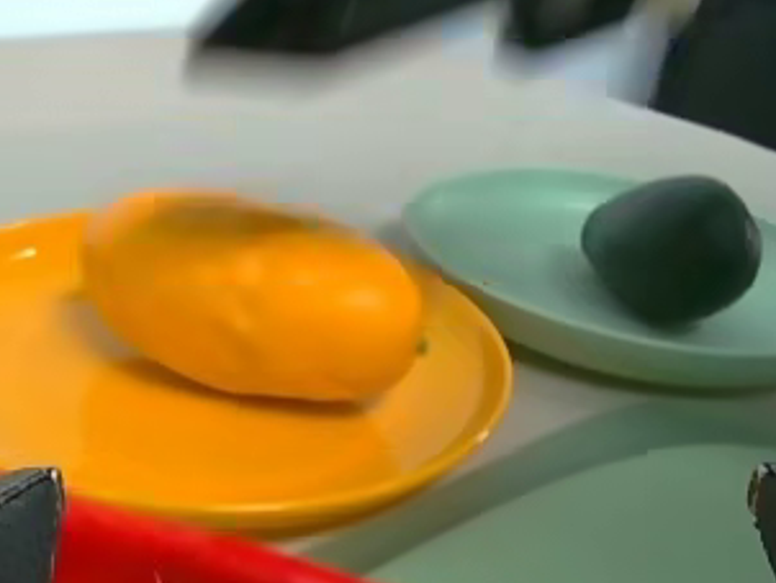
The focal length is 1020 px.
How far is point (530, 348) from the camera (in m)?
0.358
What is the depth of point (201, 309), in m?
0.284
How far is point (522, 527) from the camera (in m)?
0.262
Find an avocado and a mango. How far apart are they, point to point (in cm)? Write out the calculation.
Avocado: at (671, 250), depth: about 36.9 cm
Mango: at (250, 291), depth: about 28.1 cm
Gap across the image: about 15.0 cm
Depth gap = 36.9 - 28.1 = 8.8 cm
Distance = sqrt(gap across the image^2 + depth gap^2) = sqrt(15.0^2 + 8.8^2) = 17.4 cm
